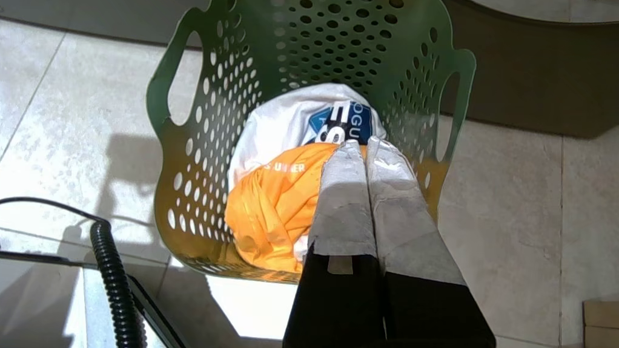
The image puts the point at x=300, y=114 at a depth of 0.628 m.
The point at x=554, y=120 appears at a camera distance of 0.692 m.
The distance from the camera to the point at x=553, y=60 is 0.532 m.
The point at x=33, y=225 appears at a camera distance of 0.676 m.
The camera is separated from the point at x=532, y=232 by 0.700 m.
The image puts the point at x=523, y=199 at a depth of 0.714 m.
